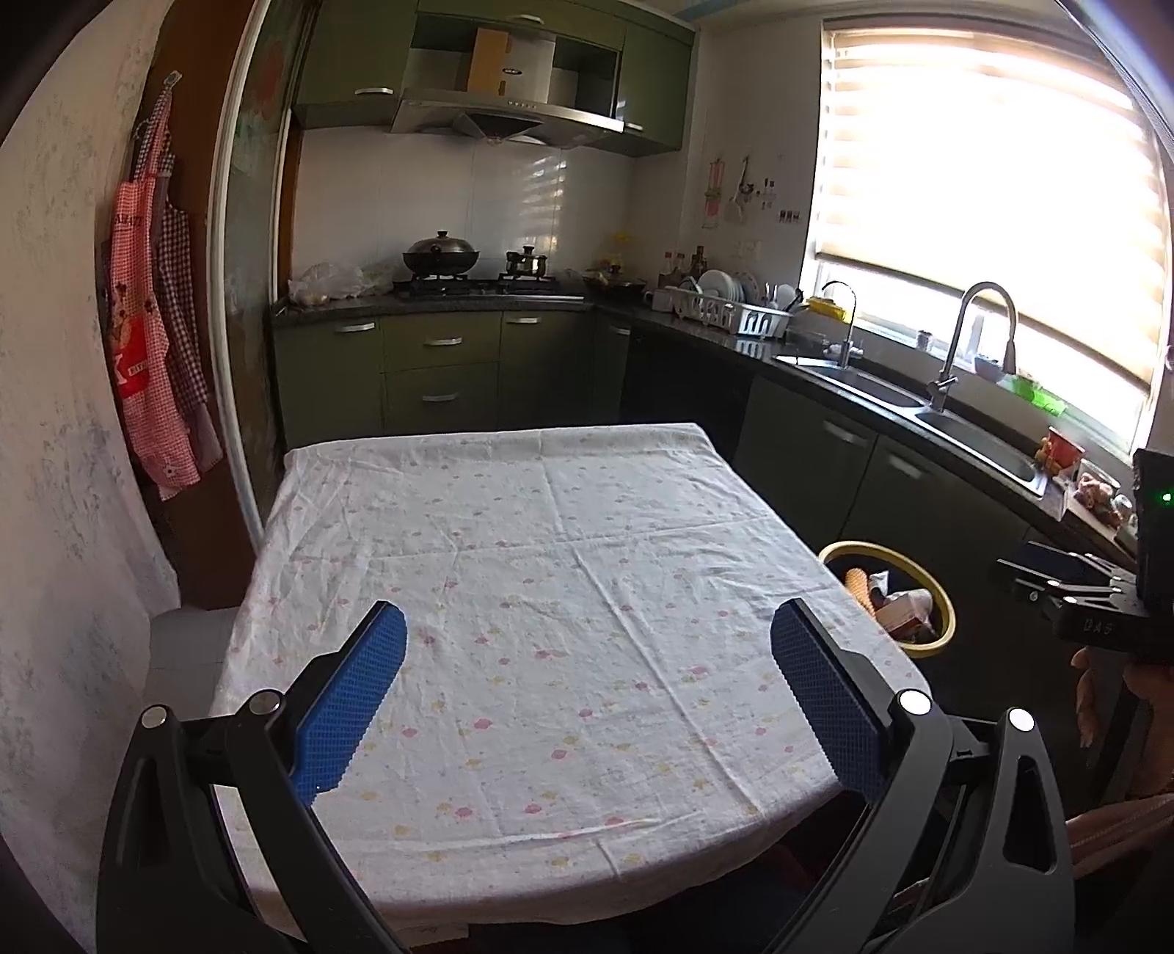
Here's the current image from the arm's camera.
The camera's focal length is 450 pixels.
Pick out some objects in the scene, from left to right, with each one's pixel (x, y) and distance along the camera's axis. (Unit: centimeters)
1. gas stove: [428, 288], 166.1 cm
2. small metal pot: [442, 255], 154.7 cm
3. small metal pot: [524, 263], 179.7 cm
4. white floral tablecloth: [589, 712], 28.5 cm
5. white dish rack: [740, 318], 141.8 cm
6. yellow-rimmed trash bin: [839, 557], 58.4 cm
7. stainless steel sink: [863, 383], 117.1 cm
8. chrome faucet: [938, 388], 94.3 cm

